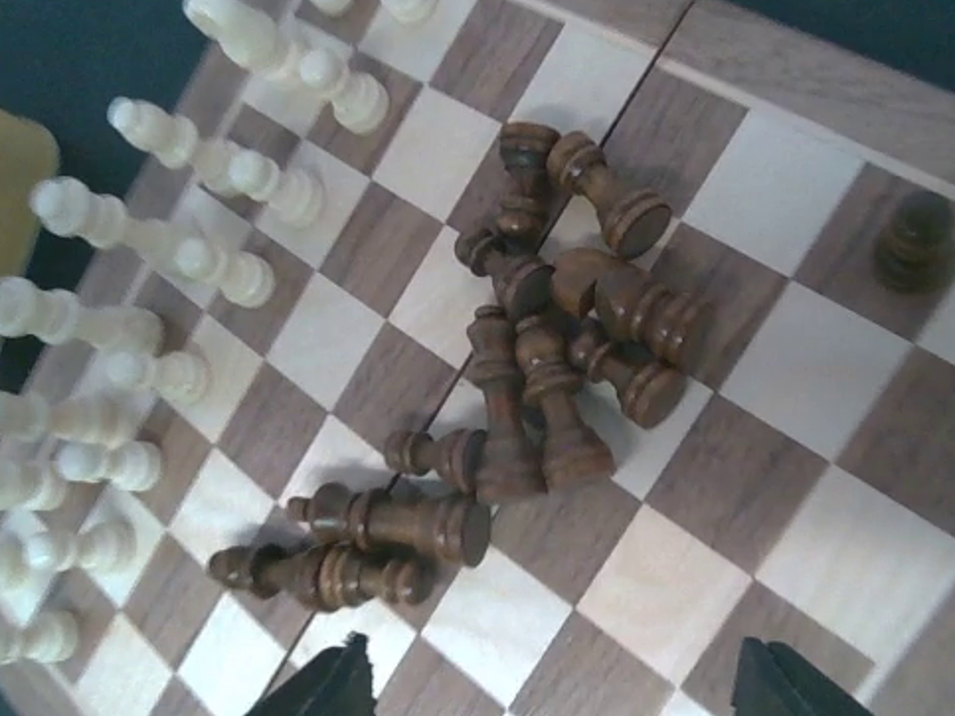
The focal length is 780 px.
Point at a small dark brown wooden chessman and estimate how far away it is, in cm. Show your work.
Position in the image: (633, 216)
Endpoints: (556, 143), (655, 242)
Apparent size = √((655 - 556)² + (242 - 143)²) = 140 px
Actual size ≈ 3.4 cm
Depth = focal length · actual size / apparent size = 780 · 3.4 / 140 = 18.9 cm
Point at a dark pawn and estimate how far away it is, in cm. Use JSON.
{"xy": [520, 275], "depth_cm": 18.2}
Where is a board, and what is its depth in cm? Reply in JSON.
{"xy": [863, 428], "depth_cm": 16.6}
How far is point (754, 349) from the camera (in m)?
0.176
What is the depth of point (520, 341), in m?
0.184
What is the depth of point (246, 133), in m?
0.242
